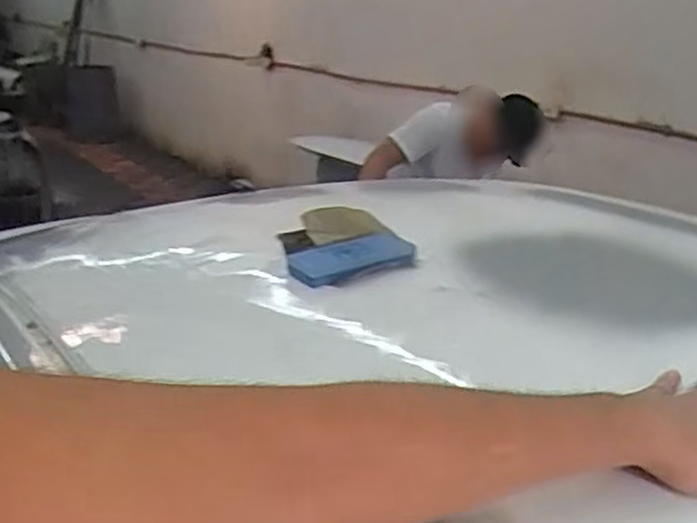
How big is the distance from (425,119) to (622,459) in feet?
6.460

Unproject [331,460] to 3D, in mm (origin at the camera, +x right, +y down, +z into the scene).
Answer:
(-8, 92, 331)

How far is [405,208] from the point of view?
1180mm

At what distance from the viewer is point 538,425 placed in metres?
0.400

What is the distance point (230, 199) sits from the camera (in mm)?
1165

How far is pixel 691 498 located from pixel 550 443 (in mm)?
130

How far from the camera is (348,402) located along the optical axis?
0.345 metres

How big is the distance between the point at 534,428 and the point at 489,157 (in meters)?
2.365

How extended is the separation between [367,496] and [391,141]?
1906mm

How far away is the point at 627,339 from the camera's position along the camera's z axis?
0.718 m

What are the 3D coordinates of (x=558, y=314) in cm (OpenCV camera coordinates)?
(22.2, 5.6, 75.7)

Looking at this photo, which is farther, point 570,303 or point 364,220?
point 364,220

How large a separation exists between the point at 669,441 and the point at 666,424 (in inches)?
0.53

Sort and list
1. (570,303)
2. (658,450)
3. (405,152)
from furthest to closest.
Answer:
(405,152), (570,303), (658,450)

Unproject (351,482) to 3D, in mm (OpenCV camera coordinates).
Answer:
(1, 103, 335)

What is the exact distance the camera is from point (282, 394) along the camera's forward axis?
13.38 inches

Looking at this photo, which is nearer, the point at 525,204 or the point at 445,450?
the point at 445,450

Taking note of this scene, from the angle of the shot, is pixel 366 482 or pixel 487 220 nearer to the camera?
pixel 366 482

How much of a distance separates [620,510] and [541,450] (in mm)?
101

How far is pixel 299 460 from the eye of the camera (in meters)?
0.321

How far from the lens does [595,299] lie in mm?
754

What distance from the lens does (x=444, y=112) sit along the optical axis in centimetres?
232.5

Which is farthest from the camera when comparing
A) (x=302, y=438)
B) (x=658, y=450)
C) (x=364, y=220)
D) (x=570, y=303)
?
(x=364, y=220)
